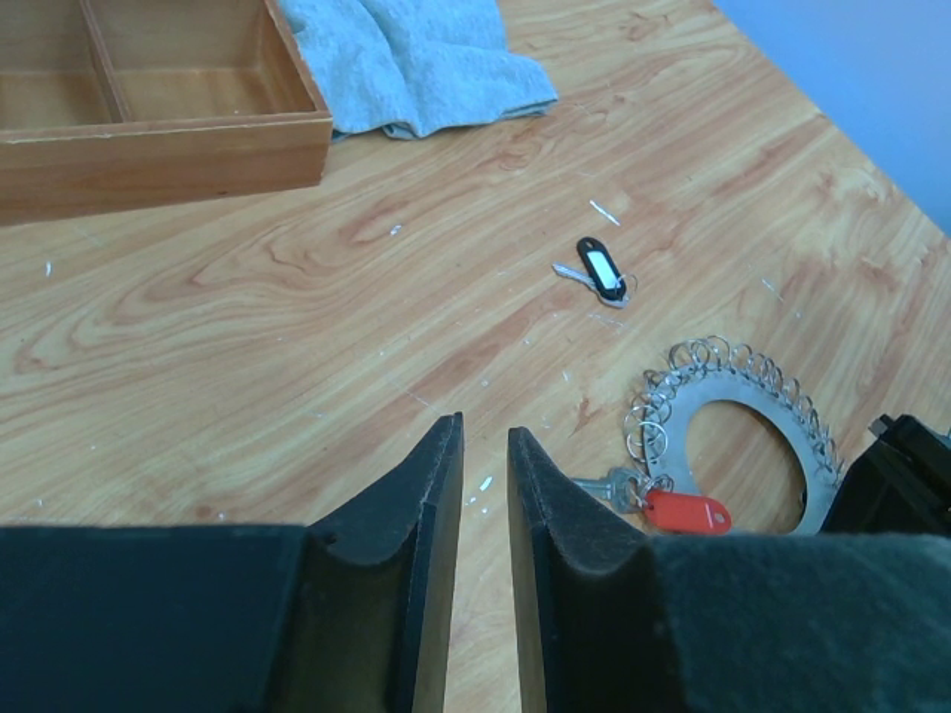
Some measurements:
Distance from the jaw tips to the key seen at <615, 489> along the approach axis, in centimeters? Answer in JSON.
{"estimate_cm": 6.6}
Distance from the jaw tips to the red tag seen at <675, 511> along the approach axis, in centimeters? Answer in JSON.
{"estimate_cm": 5.5}
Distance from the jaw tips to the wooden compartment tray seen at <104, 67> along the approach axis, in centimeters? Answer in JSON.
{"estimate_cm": 17.5}
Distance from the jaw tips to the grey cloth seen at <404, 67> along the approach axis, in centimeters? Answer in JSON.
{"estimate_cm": 29.2}
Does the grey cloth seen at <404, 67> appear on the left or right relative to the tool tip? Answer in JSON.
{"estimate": "left"}
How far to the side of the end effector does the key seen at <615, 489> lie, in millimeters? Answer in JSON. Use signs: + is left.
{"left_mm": -69}
